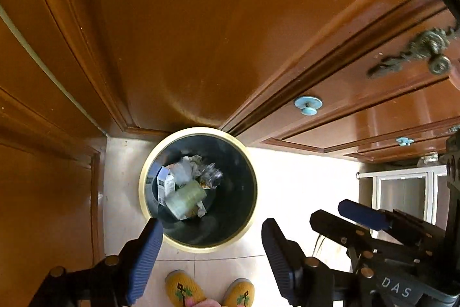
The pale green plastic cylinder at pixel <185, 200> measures 0.063 metres across.
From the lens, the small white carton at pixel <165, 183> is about 0.522 metres away.
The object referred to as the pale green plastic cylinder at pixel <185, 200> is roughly 0.103 metres long.
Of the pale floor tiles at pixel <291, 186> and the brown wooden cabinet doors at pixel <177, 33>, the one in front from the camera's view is the brown wooden cabinet doors.
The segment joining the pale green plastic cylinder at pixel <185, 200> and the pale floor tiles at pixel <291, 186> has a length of 0.390 metres.
